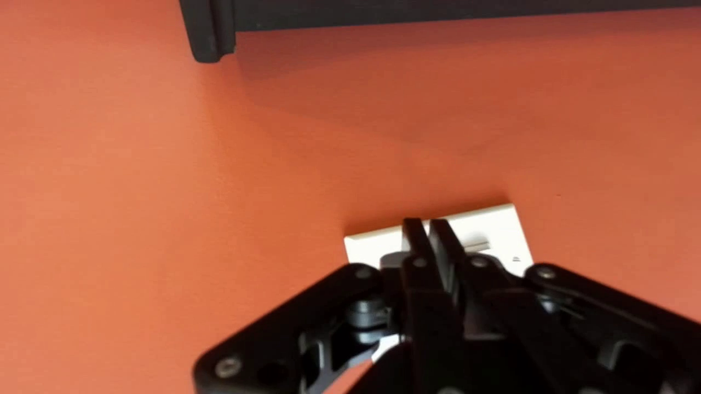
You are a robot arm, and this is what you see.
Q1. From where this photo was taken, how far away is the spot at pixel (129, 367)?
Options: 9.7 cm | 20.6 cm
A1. 20.6 cm

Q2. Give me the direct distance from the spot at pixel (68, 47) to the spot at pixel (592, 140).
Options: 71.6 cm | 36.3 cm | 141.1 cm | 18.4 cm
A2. 36.3 cm

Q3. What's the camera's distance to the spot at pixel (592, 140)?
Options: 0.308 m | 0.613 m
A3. 0.308 m

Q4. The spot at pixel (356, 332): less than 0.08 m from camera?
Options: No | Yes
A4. No

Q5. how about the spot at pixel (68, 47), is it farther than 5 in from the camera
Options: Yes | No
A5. Yes

